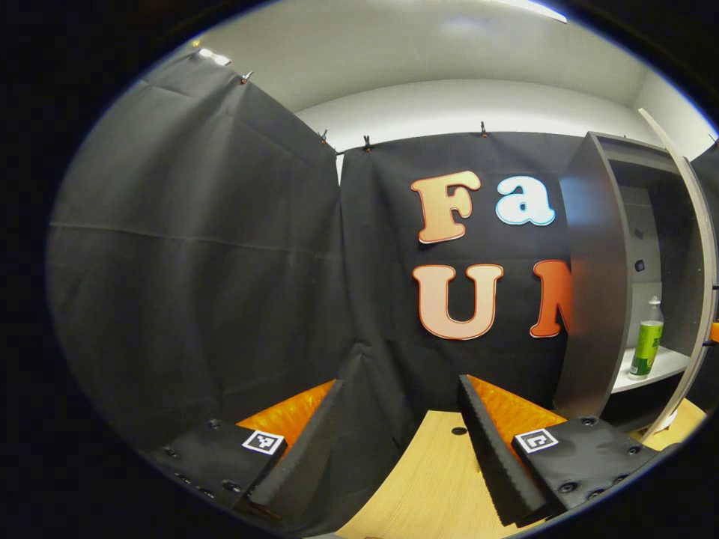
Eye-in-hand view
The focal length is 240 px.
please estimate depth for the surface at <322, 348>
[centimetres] approximately 73.0 centimetres
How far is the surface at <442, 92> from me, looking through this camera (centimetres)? approximately 110.6 centimetres
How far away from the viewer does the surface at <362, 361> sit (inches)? approximately 33.7 inches
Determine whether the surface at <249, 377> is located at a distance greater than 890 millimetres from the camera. no
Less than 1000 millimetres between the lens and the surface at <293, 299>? yes
